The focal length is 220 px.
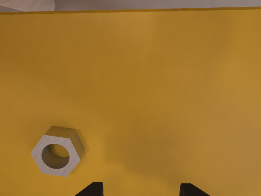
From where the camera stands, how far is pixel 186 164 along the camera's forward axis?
179 mm

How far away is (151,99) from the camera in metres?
0.16

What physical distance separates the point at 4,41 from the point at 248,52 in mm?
172

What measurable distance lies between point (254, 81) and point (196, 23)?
0.198 feet

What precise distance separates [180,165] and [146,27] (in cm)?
11.2

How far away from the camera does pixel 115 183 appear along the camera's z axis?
0.602ft

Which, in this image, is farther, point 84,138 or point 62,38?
point 84,138

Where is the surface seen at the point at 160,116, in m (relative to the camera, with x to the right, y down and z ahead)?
(0.023, 0.014, 0.168)

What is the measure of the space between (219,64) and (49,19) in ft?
0.41

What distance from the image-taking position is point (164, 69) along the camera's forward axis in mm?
158

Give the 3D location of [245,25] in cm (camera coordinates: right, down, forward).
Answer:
(7.8, -4.9, 15.1)

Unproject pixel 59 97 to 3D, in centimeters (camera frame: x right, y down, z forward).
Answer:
(-5.4, -0.1, 16.3)

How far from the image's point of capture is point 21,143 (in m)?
0.17

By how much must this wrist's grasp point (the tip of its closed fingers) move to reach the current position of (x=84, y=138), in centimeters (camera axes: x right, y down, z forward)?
(-4.2, -1.9, 5.5)

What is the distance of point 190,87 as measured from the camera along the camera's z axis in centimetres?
16.2

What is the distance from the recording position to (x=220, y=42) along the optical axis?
0.504ft

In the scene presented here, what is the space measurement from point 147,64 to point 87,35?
4.7 centimetres

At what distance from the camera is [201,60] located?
157 mm

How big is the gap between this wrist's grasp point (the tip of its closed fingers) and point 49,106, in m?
0.09

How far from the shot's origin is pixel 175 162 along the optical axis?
0.586ft

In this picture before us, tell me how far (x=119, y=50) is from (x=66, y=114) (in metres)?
0.06
